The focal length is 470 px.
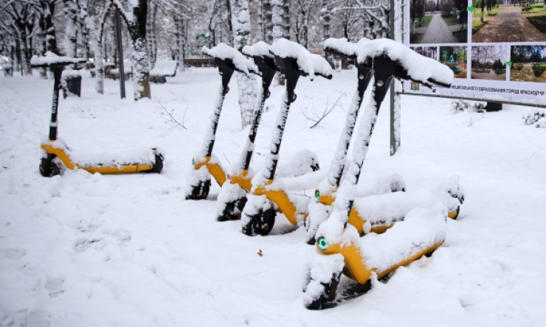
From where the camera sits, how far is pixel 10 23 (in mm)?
37125

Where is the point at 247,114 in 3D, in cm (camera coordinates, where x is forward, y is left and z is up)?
(949, 51, 98)

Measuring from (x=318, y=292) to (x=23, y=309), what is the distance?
178 centimetres

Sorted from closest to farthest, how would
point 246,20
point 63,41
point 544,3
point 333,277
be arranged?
point 333,277, point 544,3, point 246,20, point 63,41

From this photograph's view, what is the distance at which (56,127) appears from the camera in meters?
6.12

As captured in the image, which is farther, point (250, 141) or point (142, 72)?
point (142, 72)

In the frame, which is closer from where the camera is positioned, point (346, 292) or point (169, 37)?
point (346, 292)

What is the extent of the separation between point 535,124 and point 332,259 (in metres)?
6.75

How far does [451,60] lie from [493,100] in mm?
820

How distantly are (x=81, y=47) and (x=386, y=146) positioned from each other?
35295 mm

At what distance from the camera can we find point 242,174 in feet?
14.5

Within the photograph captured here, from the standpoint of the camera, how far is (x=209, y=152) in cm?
505

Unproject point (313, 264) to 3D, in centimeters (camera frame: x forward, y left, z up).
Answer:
(289, -25, -61)

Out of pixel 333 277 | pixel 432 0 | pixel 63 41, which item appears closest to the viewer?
pixel 333 277

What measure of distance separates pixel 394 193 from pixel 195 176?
7.04 ft

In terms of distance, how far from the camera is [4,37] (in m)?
48.1

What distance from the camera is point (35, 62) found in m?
6.04

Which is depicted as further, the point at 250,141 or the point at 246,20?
the point at 246,20

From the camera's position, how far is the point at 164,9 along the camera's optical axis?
23938mm

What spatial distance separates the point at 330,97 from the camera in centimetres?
1485

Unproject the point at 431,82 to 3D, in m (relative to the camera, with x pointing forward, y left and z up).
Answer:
(2.77, -0.93, 0.48)

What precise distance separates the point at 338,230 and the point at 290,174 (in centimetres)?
207

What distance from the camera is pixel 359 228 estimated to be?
3637mm
